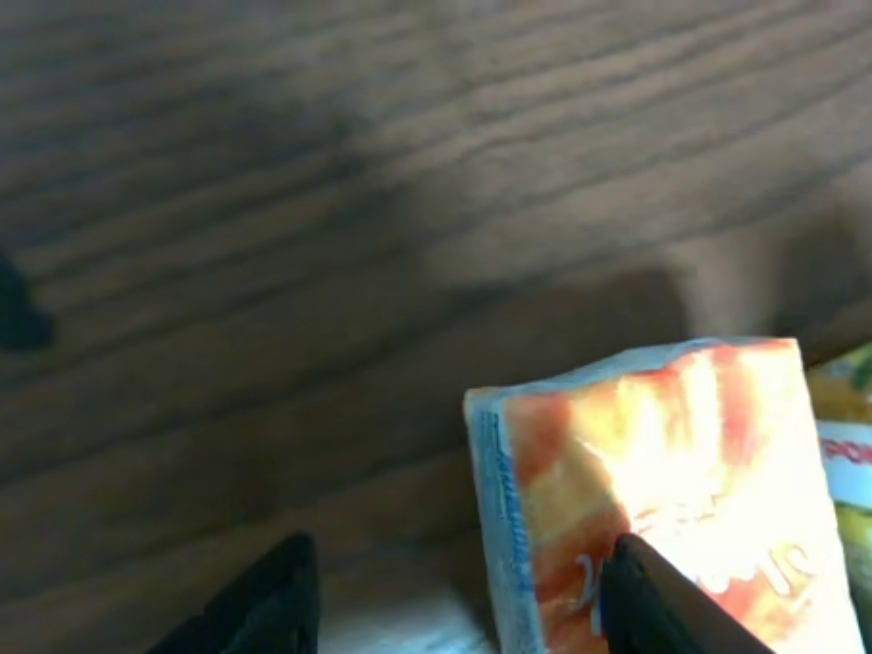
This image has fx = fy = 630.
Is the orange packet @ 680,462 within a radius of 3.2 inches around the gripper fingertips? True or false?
true

